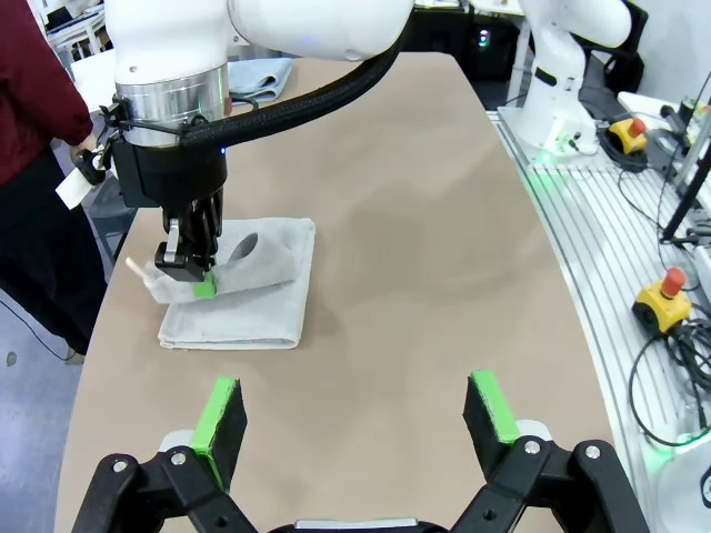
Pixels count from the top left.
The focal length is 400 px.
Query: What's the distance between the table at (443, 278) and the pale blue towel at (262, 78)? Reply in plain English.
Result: The real-world distance between the table at (443, 278) and the pale blue towel at (262, 78) is approximately 59.2 centimeters.
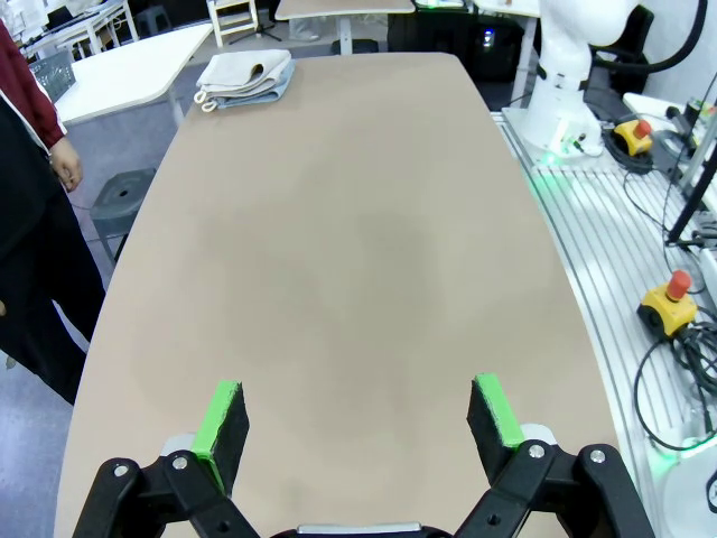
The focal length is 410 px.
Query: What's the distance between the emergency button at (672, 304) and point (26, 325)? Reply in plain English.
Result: The real-world distance between the emergency button at (672, 304) and point (26, 325) is approximately 121.8 centimeters.
